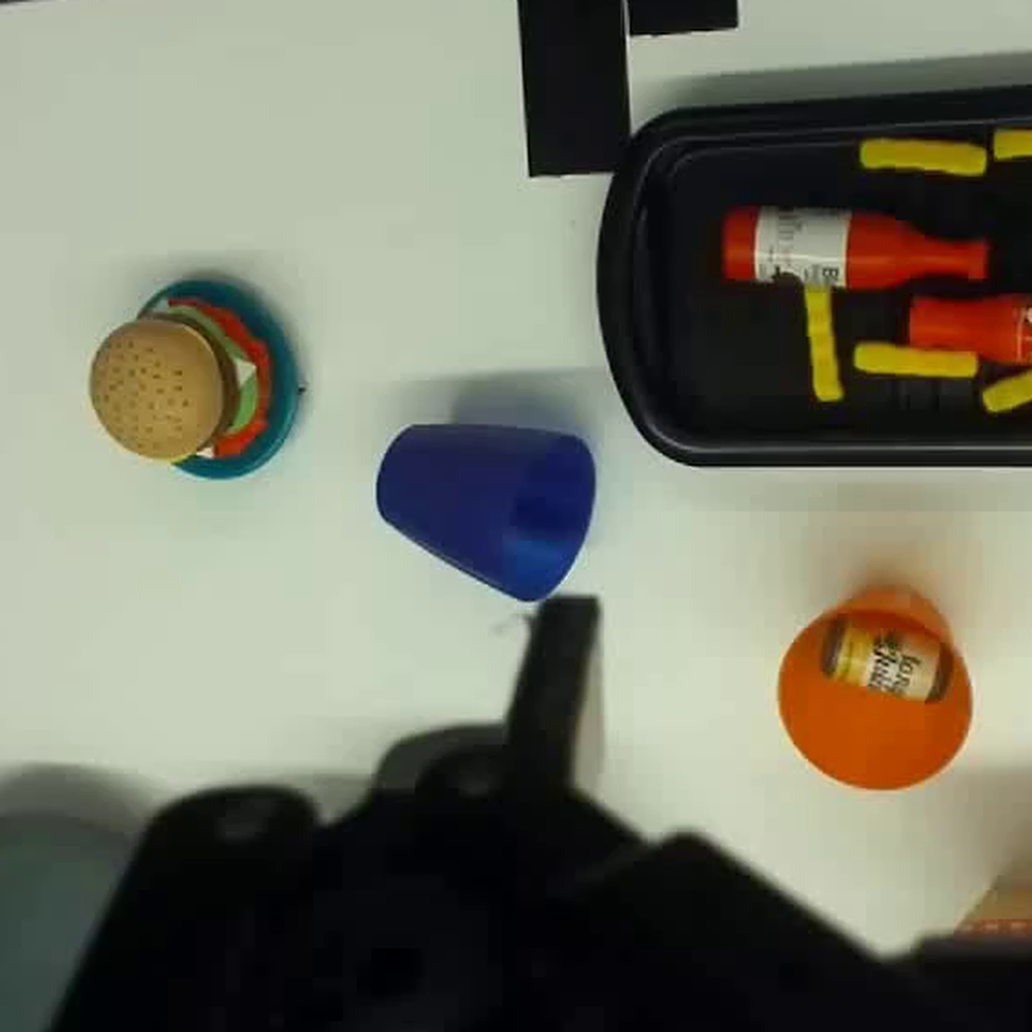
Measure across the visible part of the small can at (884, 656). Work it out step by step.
Real size ≈ 5.4 cm
Edge pixels: (821, 641), (948, 672)
Apparent size = sqrt((948 - 821)^2 + (672 - 641)^2) = 131 px
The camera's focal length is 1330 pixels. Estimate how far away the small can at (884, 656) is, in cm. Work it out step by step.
Depth = focal length * real size / apparent size = 1330 * 5.4 / 131 = 54.8 cm
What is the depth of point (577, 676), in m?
0.14
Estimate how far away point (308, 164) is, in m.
0.64
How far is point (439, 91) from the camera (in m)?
0.62
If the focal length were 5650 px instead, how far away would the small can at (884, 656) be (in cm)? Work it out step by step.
Depth = focal length * real size / apparent size = 5650 * 5.4 / 131 = 232.9 cm
